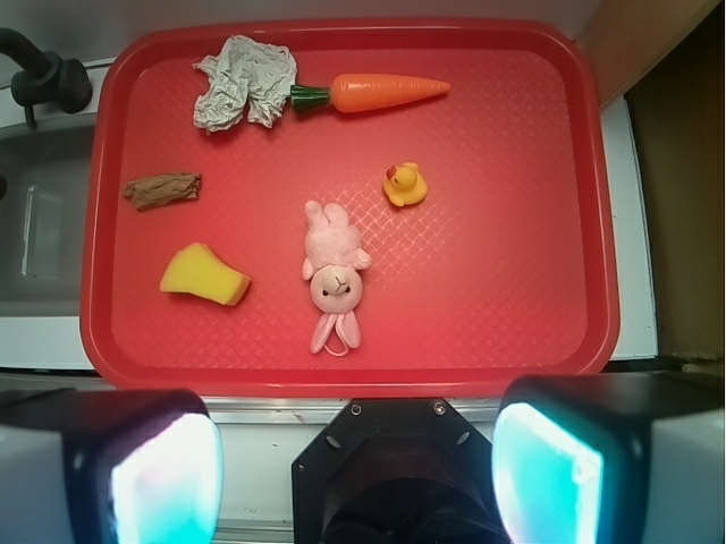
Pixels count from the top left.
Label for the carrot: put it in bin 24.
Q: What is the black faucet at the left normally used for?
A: A faucet is normally used for running water into a sink.
Q: How far back from the lens is the red tray at (522, 319)?
A: The depth is 28.2 cm.
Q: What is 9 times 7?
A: 9 times 7 is 63.
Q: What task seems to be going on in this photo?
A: Picking up objects from a tray
Q: Please report the distance between the lens and pixel (86, 137).
A: I'd say 31.5 cm.
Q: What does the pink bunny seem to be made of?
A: The pink bunny seems to be made of soft plush fabric.
Q: Tell me how far into the scene the wood chip at (163, 192) sits, measured from the camera.
A: The depth is 28.7 cm.
Q: What's the camera depth reading for the yellow duck at (404, 185)?
A: About 27.5 cm from the camera.
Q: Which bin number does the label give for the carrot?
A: The label says the carrot goes in bin 24.
